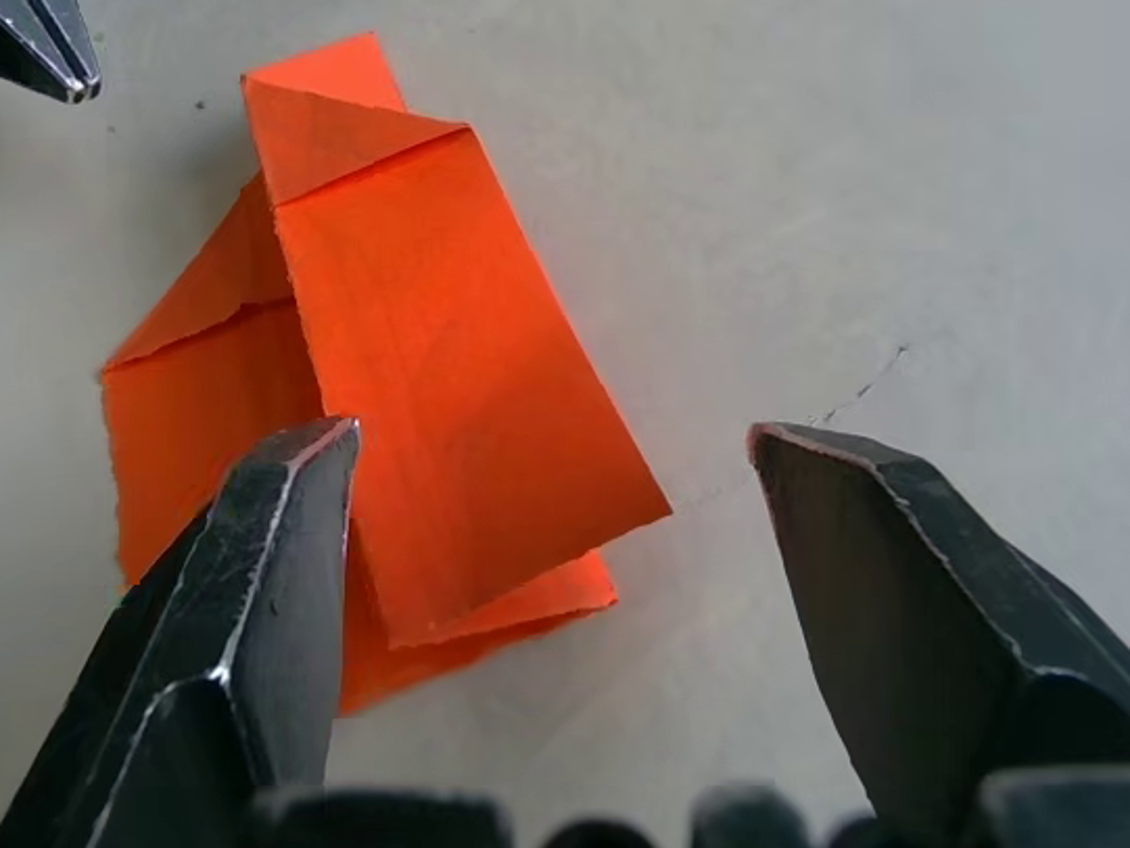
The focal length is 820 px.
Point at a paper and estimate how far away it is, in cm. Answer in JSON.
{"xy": [370, 287], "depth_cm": 13.2}
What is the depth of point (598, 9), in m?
0.193
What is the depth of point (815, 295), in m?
0.146
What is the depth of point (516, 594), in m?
0.121
